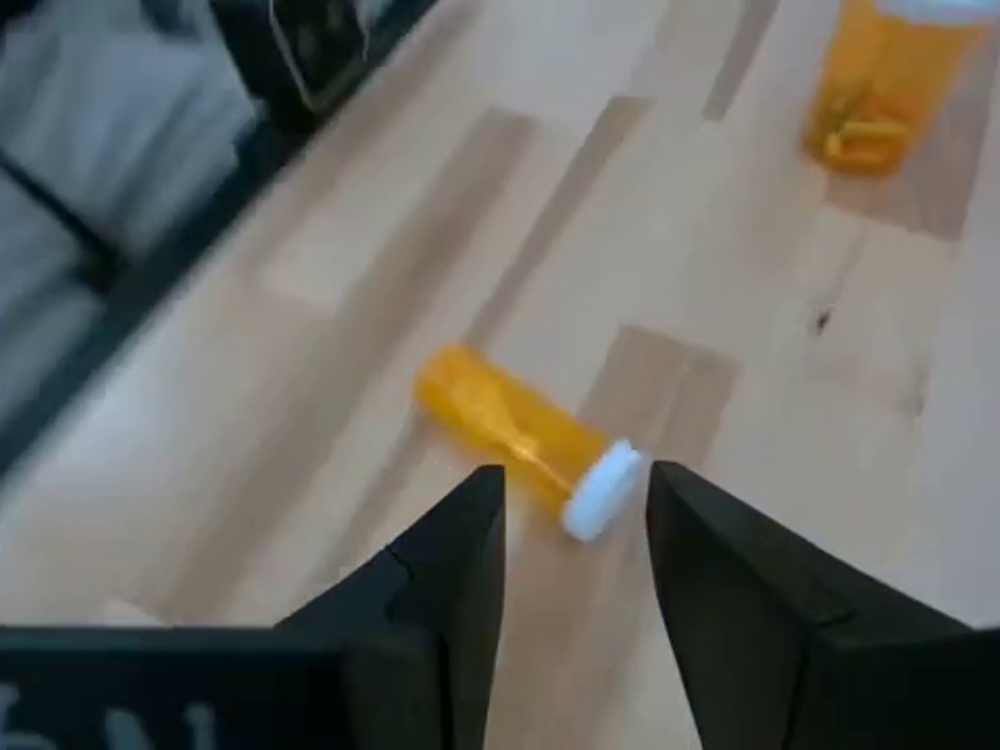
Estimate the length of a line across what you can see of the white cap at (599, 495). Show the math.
True span ≈ 2.6 cm
Endpoints: (570, 534), (634, 449)
Span in the image = sqrt((634 - 570)^2 + (534 - 449)^2) = 106 px
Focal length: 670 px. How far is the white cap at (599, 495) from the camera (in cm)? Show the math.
Distance = focal length * true span / span in the image = 670 * 2.6 / 106 = 16.4 cm
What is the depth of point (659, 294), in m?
0.219
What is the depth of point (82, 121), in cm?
53.6
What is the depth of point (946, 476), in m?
0.184
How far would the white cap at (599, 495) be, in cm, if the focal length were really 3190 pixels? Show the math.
Distance = focal length * true span / span in the image = 3190 * 2.6 / 106 = 78.2 cm
